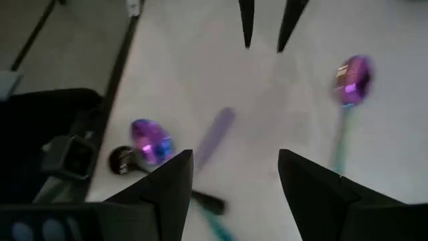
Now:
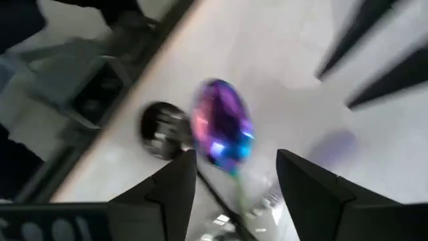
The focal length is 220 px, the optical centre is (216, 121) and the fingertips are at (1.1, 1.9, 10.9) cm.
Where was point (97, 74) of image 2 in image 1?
[71, 145]
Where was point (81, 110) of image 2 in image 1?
[70, 169]
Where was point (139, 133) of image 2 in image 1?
[111, 170]
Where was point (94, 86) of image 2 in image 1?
[73, 152]
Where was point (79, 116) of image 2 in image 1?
[71, 173]
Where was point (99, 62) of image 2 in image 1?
[71, 141]
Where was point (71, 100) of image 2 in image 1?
[63, 165]
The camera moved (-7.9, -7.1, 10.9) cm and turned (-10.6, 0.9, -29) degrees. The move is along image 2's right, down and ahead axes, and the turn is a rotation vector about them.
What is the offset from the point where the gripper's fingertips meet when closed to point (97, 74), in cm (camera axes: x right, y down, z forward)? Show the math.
Match in image 1: (71, 145)
Lens distortion: small
With the camera's turn undone = (71, 145) rotated by (10.6, -0.9, 29) degrees = (79, 29)
Disparity in y = 29 - 74 = -45 px
Pixels from centre = 29 - 121 = -92 px
Depth = (focal length * move down - pixels from centre * move ahead) / disparity = (220 * (-7.1) - (-92) * 10.9) / (-45) = (-1562 - (-1002.8)) / (-45) = -559.2 / (-45) = 12.4 cm
Right of the camera = (x - centre x) * depth / focal length = (97 - 216) * 12.4 / 220 = -6.7 cm
Down from the camera = (y - centre y) * depth / focal length = (74 - 121) * 12.4 / 220 = -2.6 cm
Offset = (right, down, depth) - fingertips = (-6.7, -2.6, 12.4) - (1.1, 1.9, 10.9) = (-7.8, -4.5, 1.5) cm
Between the fingers? no
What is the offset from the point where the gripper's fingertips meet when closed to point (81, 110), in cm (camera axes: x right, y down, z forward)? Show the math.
Match in image 1: (70, 169)
Lens distortion: small
With the camera's turn undone = (70, 169) rotated by (10.6, -0.9, 29) degrees = (69, 51)
Disparity in y = 51 - 110 = -59 px
Pixels from centre = 51 - 121 = -70 px
Depth = (focal length * move down - pixels from centre * move ahead) / disparity = (220 * (-7.1) - (-70) * 10.9) / (-59) = (-1562 - (-763)) / (-59) = -799 / (-59) = 13.5 cm
Right of the camera = (x - centre x) * depth / focal length = (81 - 216) * 13.5 / 220 = -8.3 cm
Down from the camera = (y - centre y) * depth / focal length = (110 - 121) * 13.5 / 220 = -0.7 cm
Offset = (right, down, depth) - fingertips = (-8.3, -0.7, 13.5) - (1.1, 1.9, 10.9) = (-9.4, -2.6, 2.6) cm
Between the fingers? no
